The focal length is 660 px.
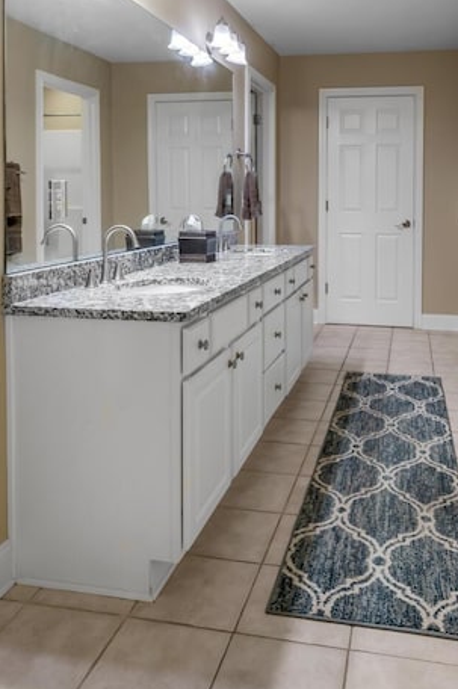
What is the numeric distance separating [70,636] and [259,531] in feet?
2.32

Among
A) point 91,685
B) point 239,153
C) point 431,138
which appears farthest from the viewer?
point 431,138

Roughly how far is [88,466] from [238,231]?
2.46m

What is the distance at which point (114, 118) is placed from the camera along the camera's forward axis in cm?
261

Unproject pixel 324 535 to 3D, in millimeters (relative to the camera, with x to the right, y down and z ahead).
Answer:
(323, 611, 2285)

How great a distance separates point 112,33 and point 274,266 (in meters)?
1.19

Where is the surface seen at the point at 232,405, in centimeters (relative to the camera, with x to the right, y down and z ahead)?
(2, 19, 235)

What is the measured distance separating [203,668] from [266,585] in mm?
363

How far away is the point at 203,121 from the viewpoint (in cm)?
337

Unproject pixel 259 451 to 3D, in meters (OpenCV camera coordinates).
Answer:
(0.14, 0.45, 3.01)

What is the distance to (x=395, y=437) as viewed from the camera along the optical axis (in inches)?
121

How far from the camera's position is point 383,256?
17.8ft

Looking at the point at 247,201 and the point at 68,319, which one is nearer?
the point at 68,319

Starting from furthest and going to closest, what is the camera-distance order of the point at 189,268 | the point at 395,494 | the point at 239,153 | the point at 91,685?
the point at 239,153, the point at 189,268, the point at 395,494, the point at 91,685

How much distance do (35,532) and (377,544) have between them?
41.1 inches

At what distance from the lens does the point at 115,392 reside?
1.91m

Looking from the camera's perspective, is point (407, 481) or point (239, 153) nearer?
point (407, 481)

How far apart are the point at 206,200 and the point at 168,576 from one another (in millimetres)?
1976

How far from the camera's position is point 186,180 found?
3.24 meters

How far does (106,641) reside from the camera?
1842 mm

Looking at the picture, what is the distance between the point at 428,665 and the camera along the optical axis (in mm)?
1694

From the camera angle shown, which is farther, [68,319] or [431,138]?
[431,138]

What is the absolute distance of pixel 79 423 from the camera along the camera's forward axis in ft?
6.44
